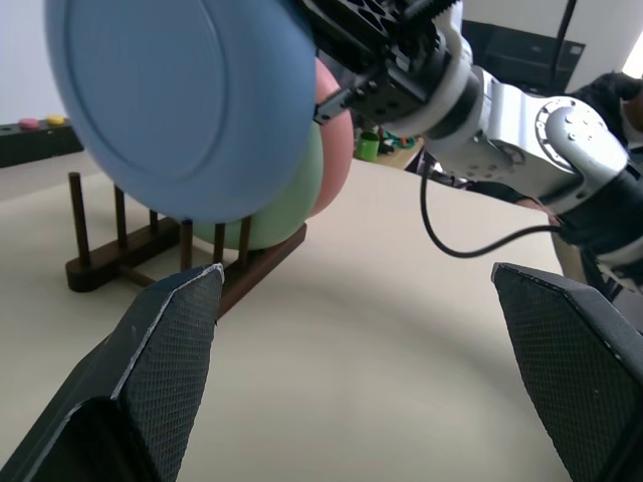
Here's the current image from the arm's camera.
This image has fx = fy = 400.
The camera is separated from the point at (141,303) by 7.3 cm.
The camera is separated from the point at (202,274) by 8.9 cm.
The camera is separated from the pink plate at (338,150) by 36.8 cm.
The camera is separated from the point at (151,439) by 6.2 cm.
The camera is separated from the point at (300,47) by 19.3 cm.
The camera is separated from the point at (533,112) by 25.1 cm.
